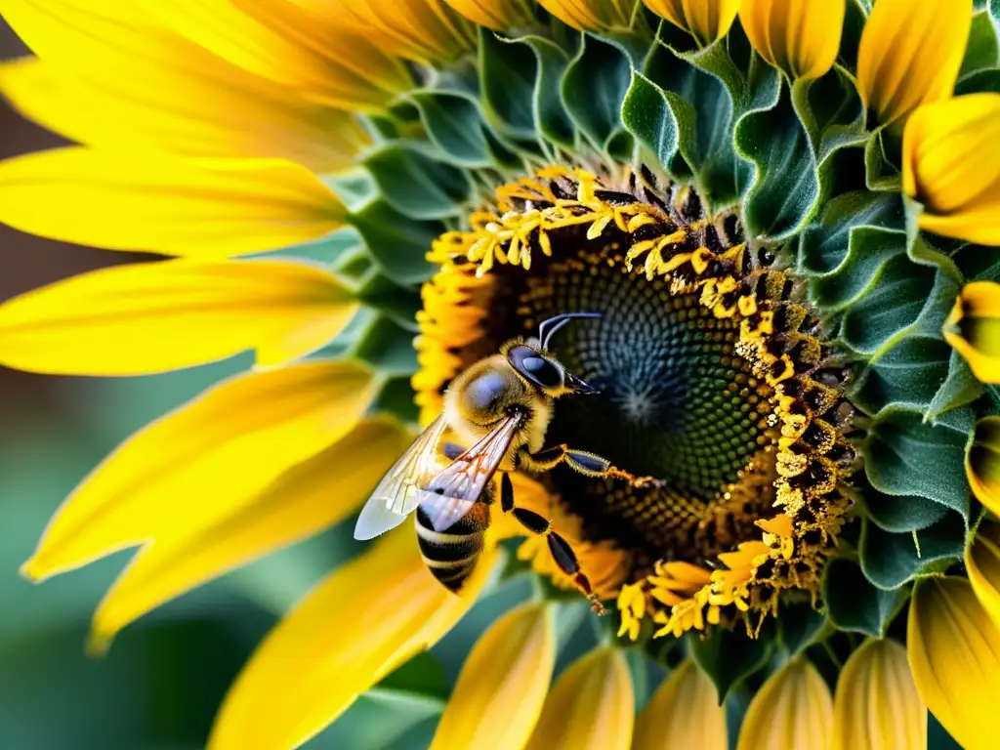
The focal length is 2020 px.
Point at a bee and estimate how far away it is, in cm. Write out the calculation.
Position in the image: (498, 445)
Opposite edges: (423, 556), (585, 313)
Apparent size = sqrt((585 - 423)**2 + (556 - 313)**2) = 292 px
True size ~ 1.6 cm
Depth = focal length * true size / apparent size = 2020 * 1.6 / 292 = 11.1 cm
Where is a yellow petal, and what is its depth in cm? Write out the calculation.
Position in the image: (205, 461)
Opposite edges: (25, 563), (367, 371)
Apparent size = sqrt((367 - 25)**2 + (563 - 371)**2) = 392 px
True size ~ 2.2 cm
Depth = focal length * true size / apparent size = 2020 * 2.2 / 392 = 11.3 cm
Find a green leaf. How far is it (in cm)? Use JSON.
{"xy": [701, 125], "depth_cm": 10.5}
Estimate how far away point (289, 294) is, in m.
0.117
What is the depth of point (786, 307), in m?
0.105
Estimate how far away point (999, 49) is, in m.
0.096
